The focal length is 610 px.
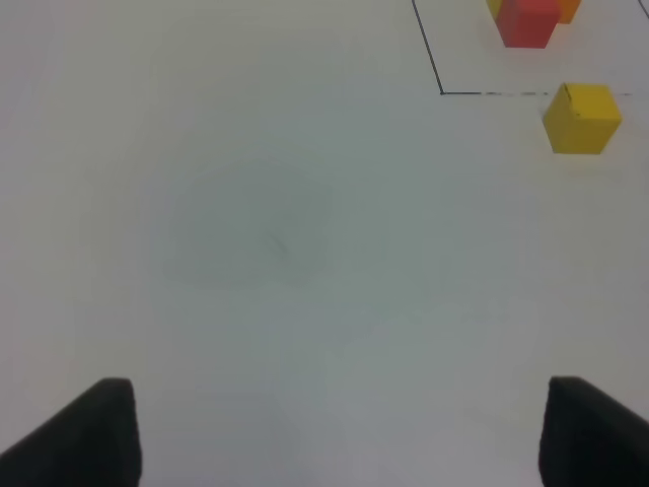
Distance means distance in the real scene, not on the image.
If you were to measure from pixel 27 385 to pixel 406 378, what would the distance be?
21.7 centimetres

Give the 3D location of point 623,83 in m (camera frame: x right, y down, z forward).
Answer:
(0.262, -0.146, 0.556)

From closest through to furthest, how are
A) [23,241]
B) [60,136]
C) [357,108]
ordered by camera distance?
[23,241], [60,136], [357,108]

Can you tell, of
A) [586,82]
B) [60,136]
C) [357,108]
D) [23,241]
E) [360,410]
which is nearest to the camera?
[360,410]

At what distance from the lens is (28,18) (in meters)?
0.52

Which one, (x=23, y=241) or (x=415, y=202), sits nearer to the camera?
(x=23, y=241)

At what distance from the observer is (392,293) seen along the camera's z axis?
16.00 inches

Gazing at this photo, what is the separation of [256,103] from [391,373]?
245 mm

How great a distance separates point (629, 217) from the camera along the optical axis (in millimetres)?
466

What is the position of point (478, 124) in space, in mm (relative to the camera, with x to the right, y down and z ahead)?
(121, -101, 507)

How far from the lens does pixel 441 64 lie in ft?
1.79

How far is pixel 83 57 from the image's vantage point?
0.50m

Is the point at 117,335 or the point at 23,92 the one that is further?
the point at 23,92

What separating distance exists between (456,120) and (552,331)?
0.19m

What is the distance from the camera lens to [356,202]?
447 millimetres

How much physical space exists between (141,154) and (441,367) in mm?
260

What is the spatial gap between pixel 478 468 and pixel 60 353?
24.8 cm

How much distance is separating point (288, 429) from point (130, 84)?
0.992ft

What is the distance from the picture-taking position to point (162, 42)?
522mm

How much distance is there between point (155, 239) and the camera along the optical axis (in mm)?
411

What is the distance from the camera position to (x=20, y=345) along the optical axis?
14.17 inches

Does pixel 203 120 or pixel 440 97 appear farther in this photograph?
pixel 440 97

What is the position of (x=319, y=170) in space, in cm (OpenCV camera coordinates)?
(-0.8, -5.7, 46.0)
